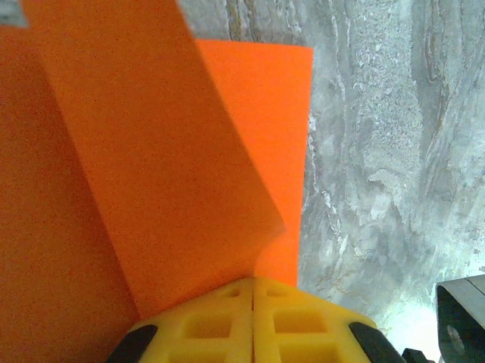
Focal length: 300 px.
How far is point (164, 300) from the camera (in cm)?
7.1
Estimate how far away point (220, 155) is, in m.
0.07
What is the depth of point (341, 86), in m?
0.10
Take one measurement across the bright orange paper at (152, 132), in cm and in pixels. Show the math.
Physical size ≈ 3.2 cm
Opposite edges: (80, 161), (222, 105)
Size in pixels = sqrt((222 - 80)^2 + (161 - 105)^2) = 153 px
